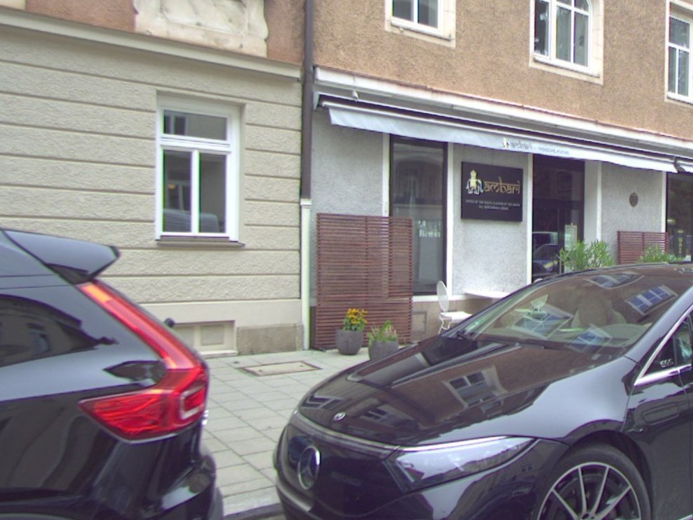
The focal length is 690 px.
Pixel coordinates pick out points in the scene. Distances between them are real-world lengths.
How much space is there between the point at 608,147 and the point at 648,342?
25.8 feet

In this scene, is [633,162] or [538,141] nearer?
[538,141]

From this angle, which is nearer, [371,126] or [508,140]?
[371,126]

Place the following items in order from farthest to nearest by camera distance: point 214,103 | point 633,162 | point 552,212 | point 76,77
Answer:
point 552,212 > point 633,162 > point 214,103 > point 76,77

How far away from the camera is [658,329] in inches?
219

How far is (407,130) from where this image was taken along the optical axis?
10.3 m

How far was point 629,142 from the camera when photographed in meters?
13.3

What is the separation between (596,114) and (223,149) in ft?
24.0

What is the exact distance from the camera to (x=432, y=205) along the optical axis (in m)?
11.6

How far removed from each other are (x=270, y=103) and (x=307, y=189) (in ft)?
3.98

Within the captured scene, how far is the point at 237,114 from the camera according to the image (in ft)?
31.6

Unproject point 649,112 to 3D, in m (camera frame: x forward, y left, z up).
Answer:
(13.62, -6.28, 2.96)

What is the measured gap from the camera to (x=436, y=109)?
11.0 meters

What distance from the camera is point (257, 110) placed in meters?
9.52

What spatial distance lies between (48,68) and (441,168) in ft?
18.7

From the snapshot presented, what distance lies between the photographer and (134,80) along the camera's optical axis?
883 centimetres

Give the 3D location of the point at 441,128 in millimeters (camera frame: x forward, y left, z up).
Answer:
(10666, -1494, 1971)

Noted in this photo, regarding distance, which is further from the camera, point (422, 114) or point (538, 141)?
point (538, 141)

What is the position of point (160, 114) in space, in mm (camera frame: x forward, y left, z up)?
(10893, 2696, 2078)

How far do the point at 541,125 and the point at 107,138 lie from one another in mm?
7191

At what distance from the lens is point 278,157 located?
966 centimetres

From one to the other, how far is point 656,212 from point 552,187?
7.64ft

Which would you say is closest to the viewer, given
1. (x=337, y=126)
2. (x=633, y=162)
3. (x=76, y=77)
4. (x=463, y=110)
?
(x=76, y=77)
